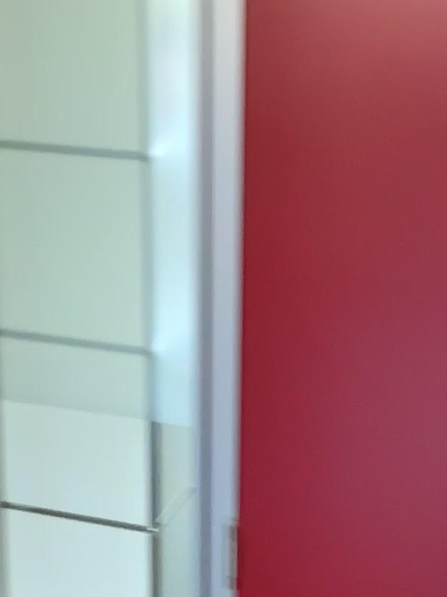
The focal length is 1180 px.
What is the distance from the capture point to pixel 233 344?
190 cm

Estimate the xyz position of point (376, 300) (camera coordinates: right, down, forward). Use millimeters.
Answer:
(233, 3, 1787)

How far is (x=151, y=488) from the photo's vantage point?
2.21m

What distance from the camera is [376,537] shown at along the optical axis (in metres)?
1.91

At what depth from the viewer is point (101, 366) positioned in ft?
6.99

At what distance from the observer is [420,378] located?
1800 millimetres

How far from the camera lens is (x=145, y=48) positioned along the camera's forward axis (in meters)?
1.91

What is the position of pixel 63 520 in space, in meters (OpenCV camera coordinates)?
(-0.30, 0.42, 2.24)

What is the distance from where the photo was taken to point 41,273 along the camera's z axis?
209 centimetres

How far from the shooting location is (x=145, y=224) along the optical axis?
2.02 meters

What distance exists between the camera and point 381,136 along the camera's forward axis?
1710 mm
